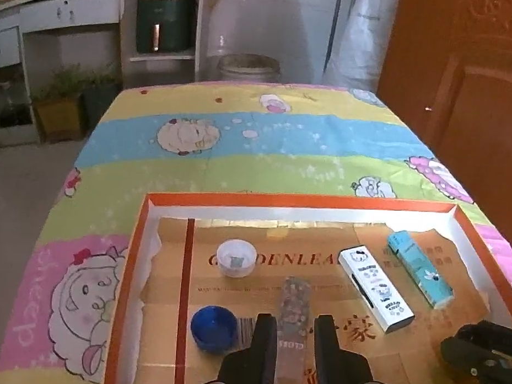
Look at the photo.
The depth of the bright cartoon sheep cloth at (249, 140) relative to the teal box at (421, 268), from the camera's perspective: farther.
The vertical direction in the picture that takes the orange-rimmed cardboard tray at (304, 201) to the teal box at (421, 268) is down.
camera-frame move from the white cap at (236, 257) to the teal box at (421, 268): 6.0 inches right, 0.4 inches down and 0.8 inches forward
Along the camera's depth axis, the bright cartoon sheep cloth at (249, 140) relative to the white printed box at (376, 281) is farther.
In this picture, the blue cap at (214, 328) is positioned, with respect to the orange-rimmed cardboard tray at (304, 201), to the left.
